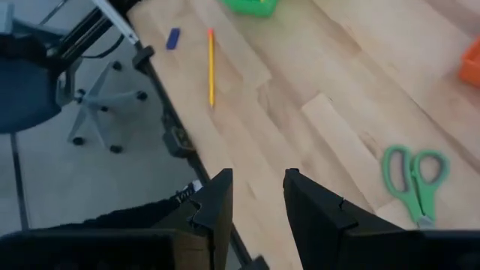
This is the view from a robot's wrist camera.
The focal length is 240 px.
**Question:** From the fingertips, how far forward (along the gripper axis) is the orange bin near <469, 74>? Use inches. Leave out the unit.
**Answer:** 8.8

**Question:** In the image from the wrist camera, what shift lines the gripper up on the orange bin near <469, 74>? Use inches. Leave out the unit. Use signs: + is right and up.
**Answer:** (11.2, 0.9)

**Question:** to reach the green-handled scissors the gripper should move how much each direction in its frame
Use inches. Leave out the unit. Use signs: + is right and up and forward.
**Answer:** (8.9, -5.1, 7.0)

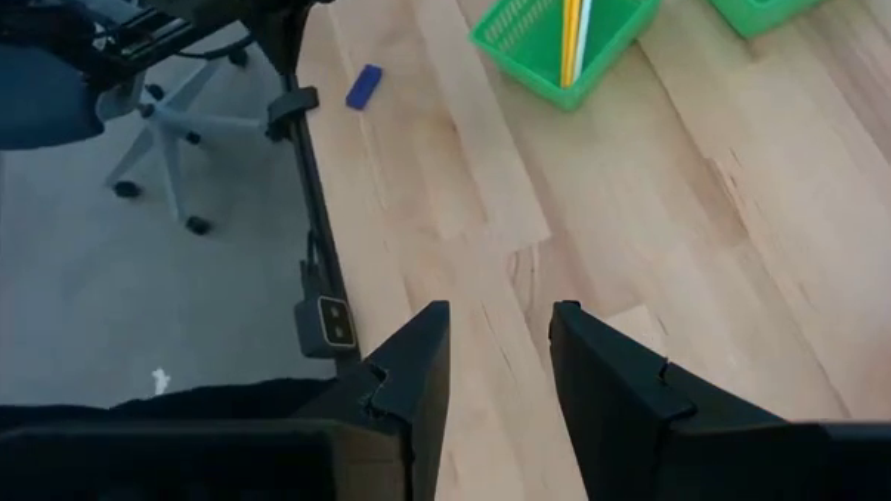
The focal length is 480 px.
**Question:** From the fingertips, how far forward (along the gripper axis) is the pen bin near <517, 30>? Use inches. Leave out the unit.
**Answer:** 15.6

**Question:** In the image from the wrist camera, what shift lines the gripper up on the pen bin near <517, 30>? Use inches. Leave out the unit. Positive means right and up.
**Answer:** (1.7, 3.2)

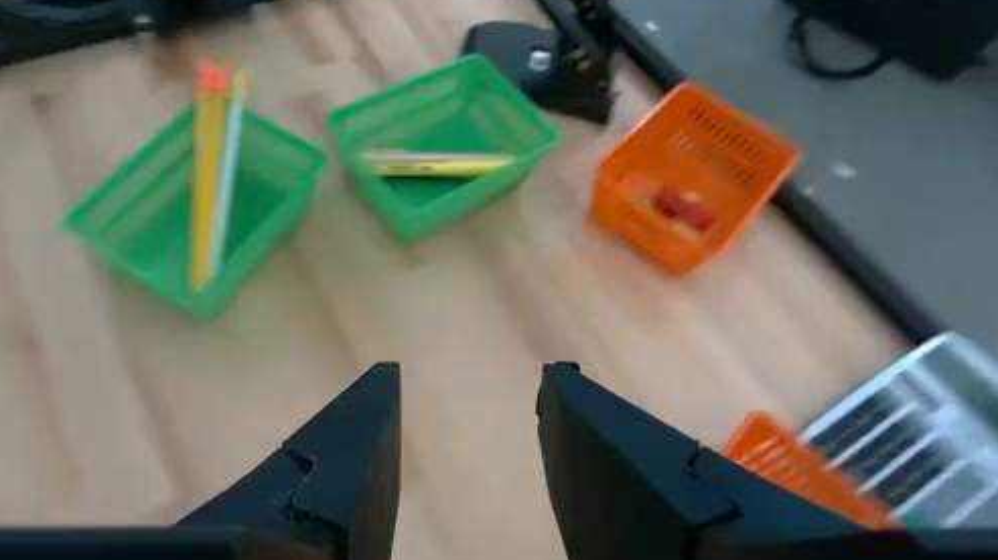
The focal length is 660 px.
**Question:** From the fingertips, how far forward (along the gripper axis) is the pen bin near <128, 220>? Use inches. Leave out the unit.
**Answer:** 14.0

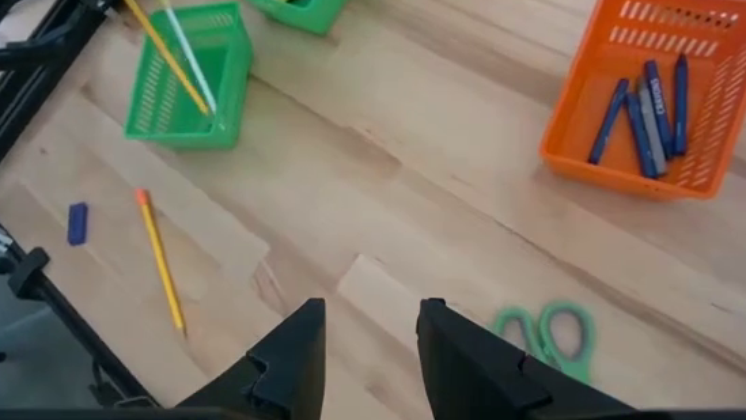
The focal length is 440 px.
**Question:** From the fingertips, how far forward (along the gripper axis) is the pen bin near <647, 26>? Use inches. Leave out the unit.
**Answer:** 11.7

